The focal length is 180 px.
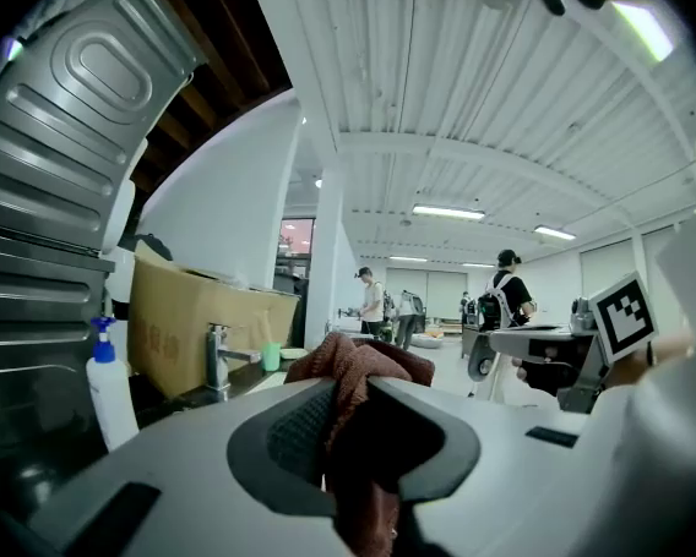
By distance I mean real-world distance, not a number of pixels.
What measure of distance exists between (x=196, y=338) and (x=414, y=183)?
307.8 centimetres

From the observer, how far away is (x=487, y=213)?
9.924ft

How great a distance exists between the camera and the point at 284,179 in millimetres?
1194

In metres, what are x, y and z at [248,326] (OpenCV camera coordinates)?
(-0.332, 0.158, 0.565)

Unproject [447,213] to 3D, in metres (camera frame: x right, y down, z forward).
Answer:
(1.590, -1.049, 2.692)

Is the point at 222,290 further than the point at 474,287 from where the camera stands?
No

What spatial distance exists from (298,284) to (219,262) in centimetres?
101.6

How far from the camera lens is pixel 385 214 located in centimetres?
369.8

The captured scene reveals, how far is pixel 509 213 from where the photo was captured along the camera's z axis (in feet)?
9.24

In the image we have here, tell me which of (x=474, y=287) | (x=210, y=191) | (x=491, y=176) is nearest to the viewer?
(x=210, y=191)

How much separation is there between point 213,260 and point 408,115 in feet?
7.13

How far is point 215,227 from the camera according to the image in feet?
3.79

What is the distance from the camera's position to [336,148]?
177.6cm

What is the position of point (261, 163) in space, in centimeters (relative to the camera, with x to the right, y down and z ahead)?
(-63.8, -85.9, 119.2)

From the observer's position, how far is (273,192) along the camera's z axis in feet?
3.73

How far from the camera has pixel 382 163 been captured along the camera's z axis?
227.3 cm

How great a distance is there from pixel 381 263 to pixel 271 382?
19.299ft

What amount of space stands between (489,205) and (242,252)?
3.77 meters

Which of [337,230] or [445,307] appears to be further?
[445,307]

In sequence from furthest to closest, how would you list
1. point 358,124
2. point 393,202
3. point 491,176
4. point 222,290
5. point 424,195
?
point 393,202, point 424,195, point 491,176, point 358,124, point 222,290

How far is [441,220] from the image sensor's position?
3542 millimetres

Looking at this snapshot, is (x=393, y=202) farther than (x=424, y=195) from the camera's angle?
Yes

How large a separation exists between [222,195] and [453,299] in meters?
6.53
